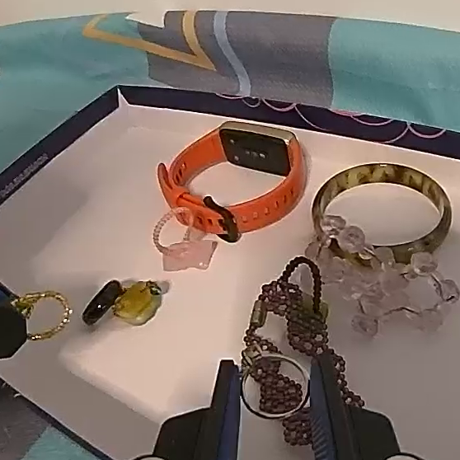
Input: Does the orange watch have a width larger than 10 centimeters? (yes/no)
Output: no
Input: Who's closer to the camera, the yellow charm @ <138, 303> or the orange watch?
Output: the yellow charm
